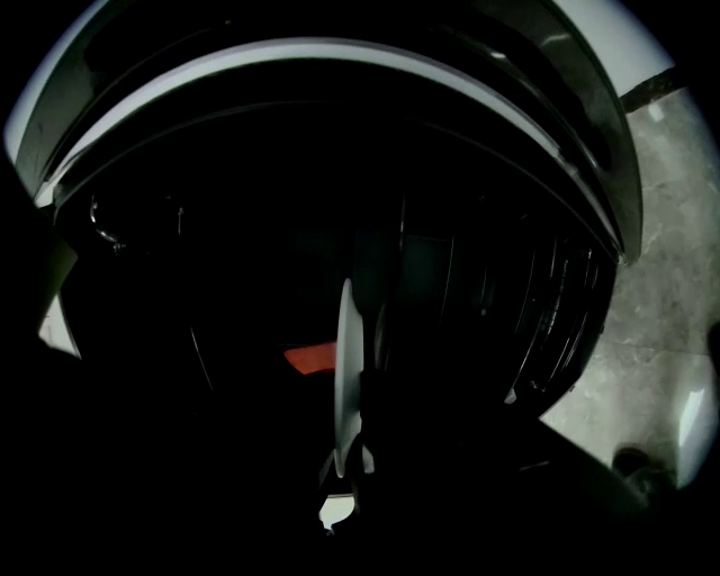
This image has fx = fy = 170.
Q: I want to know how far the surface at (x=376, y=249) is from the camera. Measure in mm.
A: 360 millimeters
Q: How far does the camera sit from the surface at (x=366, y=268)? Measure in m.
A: 0.366 meters
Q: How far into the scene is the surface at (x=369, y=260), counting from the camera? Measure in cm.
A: 36.4 centimeters
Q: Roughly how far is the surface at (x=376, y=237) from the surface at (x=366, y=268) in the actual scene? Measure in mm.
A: 69 millimeters
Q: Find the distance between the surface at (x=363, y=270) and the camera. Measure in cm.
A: 36.7 centimeters
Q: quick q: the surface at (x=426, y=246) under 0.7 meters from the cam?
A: yes
